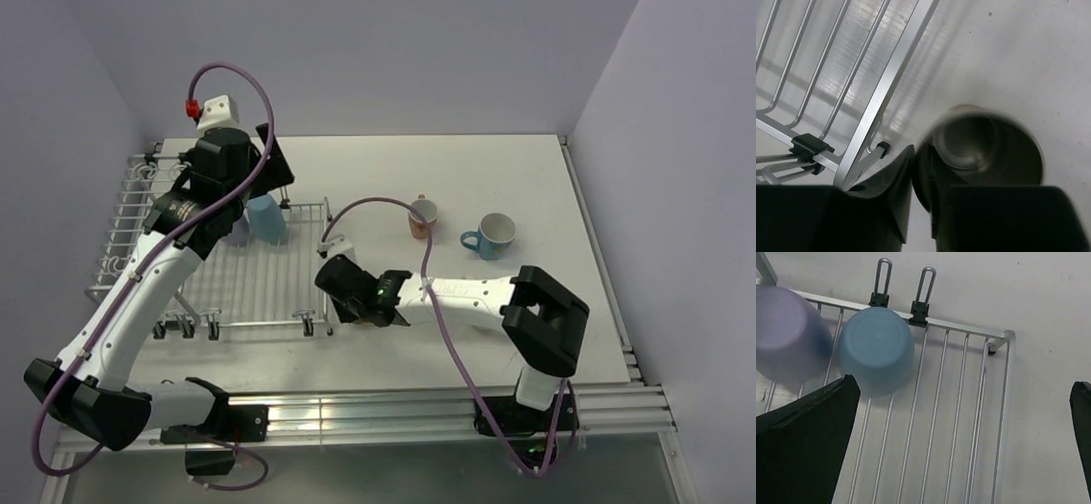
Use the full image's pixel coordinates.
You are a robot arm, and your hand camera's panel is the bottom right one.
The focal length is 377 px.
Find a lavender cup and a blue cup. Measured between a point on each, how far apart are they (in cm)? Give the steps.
Lavender cup: pixel (780, 331), depth: about 28.7 cm
Blue cup: pixel (876, 350), depth: about 30.3 cm
Gap in the image plane: about 7.2 cm
Depth gap = 30.3 - 28.7 = 1.6 cm
Straight-line distance = sqrt(gap in the image plane^2 + depth gap^2) = sqrt(7.2^2 + 1.6^2) = 7.4 cm
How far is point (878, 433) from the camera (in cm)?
43.1
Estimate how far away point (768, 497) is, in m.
0.089
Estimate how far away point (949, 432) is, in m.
0.453
